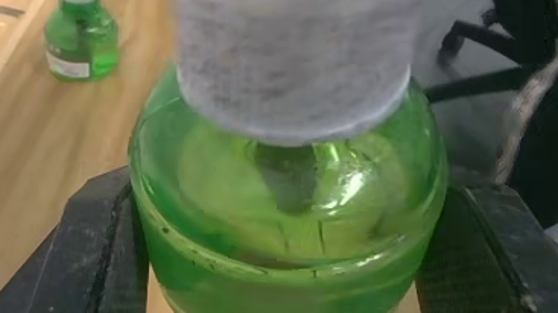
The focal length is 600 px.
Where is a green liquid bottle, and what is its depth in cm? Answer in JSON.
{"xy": [285, 228], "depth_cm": 6.7}
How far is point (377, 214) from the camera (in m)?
0.069
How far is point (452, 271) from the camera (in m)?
0.076
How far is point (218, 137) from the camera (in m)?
0.067
